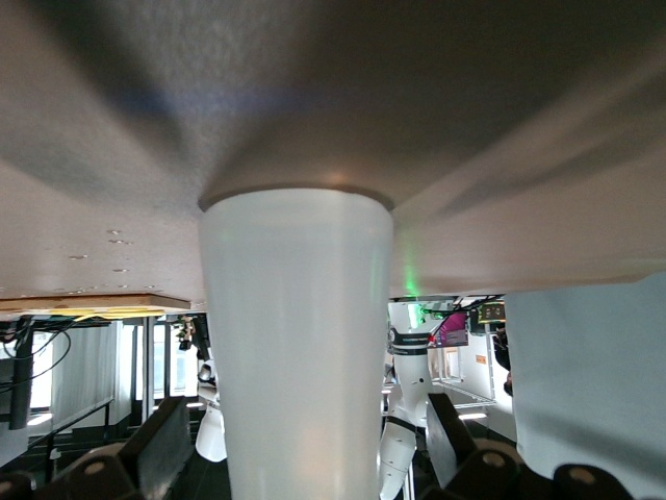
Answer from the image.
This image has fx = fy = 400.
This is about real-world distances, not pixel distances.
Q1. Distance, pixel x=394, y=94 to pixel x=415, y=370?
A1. About 128.0 centimetres

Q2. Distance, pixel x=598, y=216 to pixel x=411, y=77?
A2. About 15.6 centimetres

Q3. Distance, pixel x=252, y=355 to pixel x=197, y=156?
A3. About 6.3 centimetres

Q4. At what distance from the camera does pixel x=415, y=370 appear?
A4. About 126.2 centimetres

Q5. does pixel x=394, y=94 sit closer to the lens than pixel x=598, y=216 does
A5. Yes

